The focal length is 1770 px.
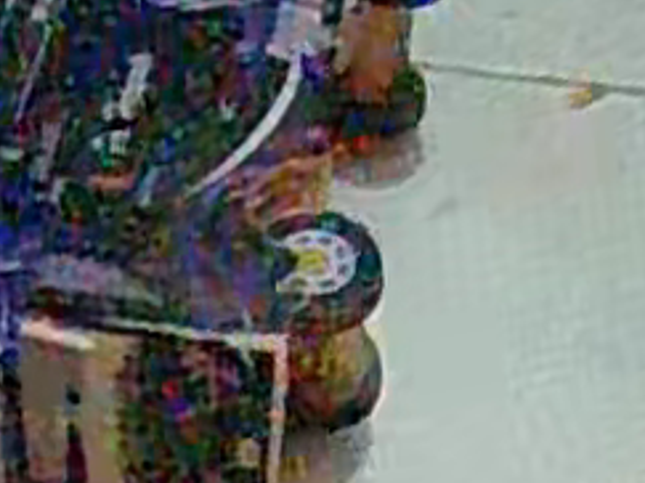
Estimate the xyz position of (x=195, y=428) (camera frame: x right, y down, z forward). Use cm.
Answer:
(-4.3, 6.3, 59.6)

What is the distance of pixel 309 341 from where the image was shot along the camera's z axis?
0.615m

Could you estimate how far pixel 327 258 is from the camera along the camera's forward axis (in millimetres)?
603

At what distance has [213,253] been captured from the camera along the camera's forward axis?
59.6 centimetres

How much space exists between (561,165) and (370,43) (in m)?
0.113

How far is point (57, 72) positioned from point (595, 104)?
0.274 m

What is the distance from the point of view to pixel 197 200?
2.013ft

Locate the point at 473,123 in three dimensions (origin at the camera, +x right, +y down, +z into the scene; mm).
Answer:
(67, -53, 805)

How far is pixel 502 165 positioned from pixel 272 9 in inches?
6.54

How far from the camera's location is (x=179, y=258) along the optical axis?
1.966ft

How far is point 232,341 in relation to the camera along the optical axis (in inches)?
22.33

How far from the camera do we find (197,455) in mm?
601

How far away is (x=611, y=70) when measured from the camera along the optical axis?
814mm

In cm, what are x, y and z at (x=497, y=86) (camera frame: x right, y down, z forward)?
(7.8, -7.0, 81.1)

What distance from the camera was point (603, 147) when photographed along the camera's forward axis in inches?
31.69
